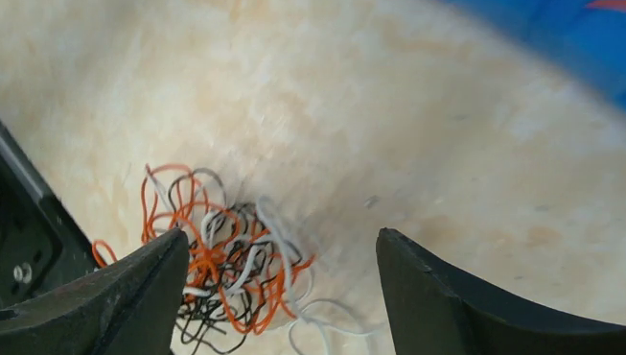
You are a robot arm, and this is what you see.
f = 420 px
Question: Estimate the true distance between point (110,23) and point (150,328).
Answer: About 28 centimeters.

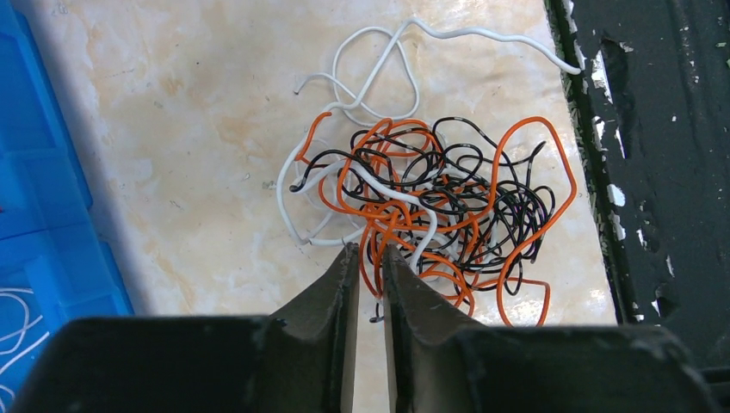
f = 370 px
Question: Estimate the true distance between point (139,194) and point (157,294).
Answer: About 7 centimeters.

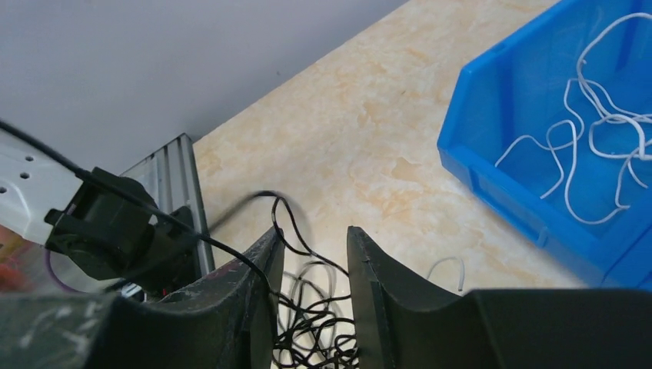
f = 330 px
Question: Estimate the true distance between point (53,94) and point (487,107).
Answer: About 61 centimeters.

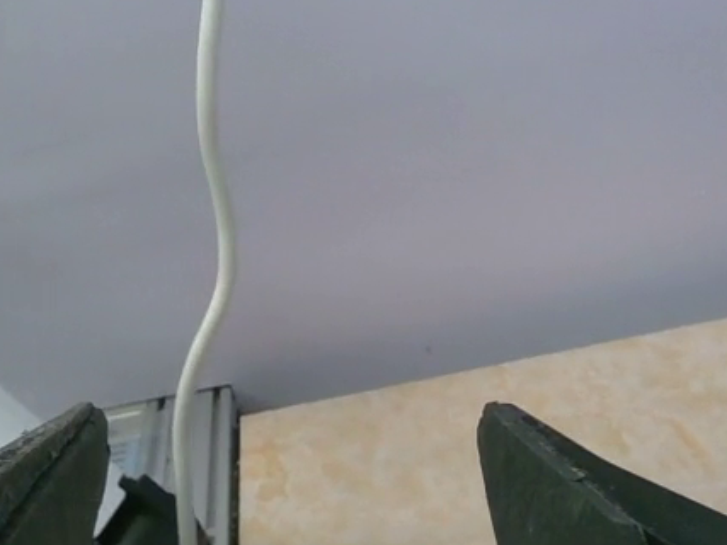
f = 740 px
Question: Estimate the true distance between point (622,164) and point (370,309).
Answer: About 27 centimeters.

